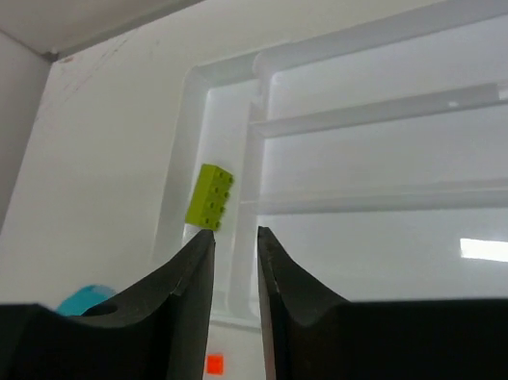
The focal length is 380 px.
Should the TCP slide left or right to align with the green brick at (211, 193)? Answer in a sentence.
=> From the hand's current position, the green brick at (211, 193) is to the left.
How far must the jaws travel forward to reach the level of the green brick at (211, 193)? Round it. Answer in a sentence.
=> Along the gripper's pointing direction, the green brick at (211, 193) lies ahead of the fingertips by 6 in.
